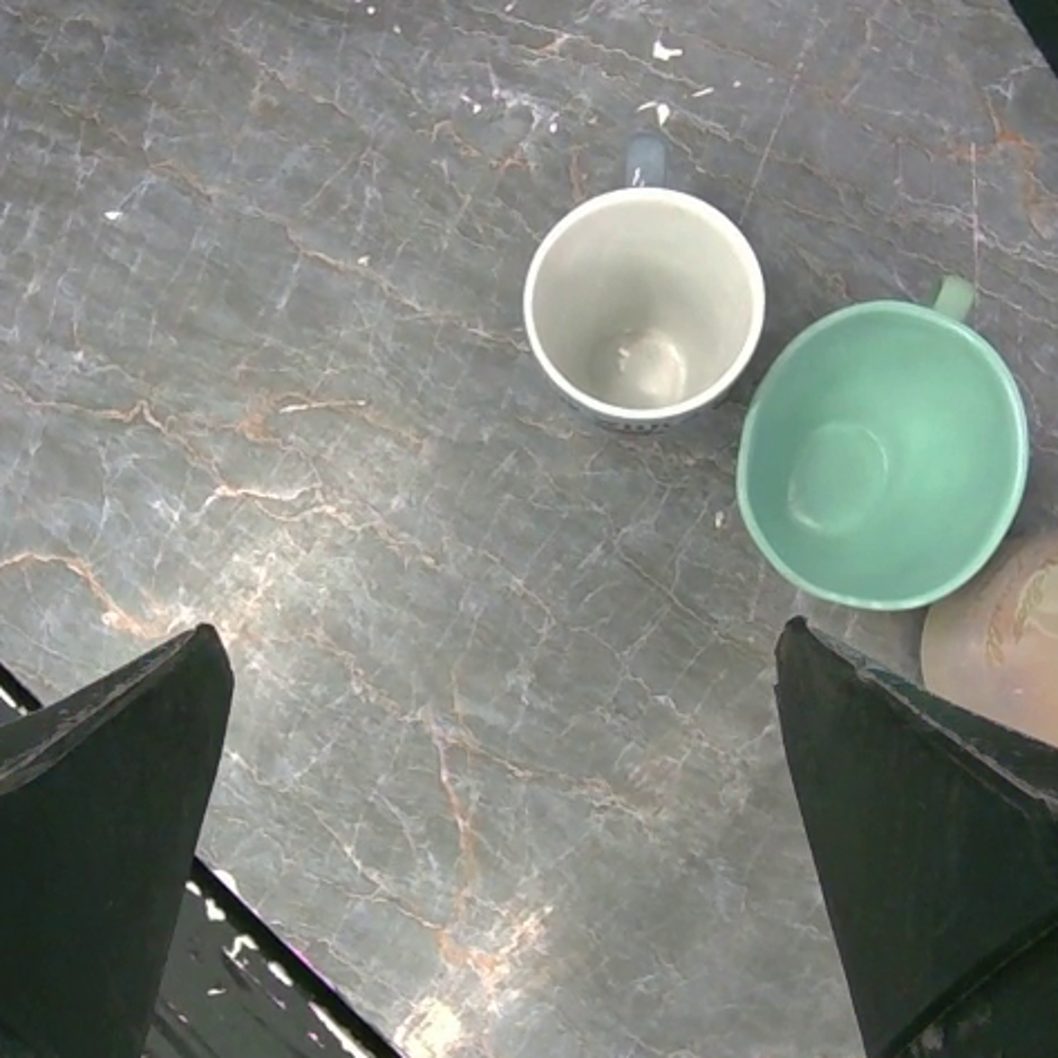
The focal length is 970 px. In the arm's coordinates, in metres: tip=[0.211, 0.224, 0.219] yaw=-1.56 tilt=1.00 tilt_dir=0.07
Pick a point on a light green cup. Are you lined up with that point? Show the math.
Light green cup: at (886, 423)
Where the gripper would land if lowered straight down: (552, 649)
Error right in the image ≈ 0.119 m
Error up in the image ≈ 0.080 m
Image right, in the arm's axes = (cos(yaw), sin(yaw)) = (cos(-1.56), sin(-1.56)) = (0.011, -1.000)
Image up, in the arm's axes = (-sin(yaw), cos(yaw)) = (1.000, 0.011)
Move = error right × image right + error up × image up = 0.119 × (0.011, -1.000) + 0.080 × (1.000, 0.011) = (0.081, -0.118) m
New position = tip + move = (0.211, 0.224) + (0.081, -0.118) = (0.292, 0.106) m
Distance to move = √(0.081² + (-0.118)²) = 0.143 m
Lined up (within 0.02 m)? 0.143 ≥ 0.02, so no
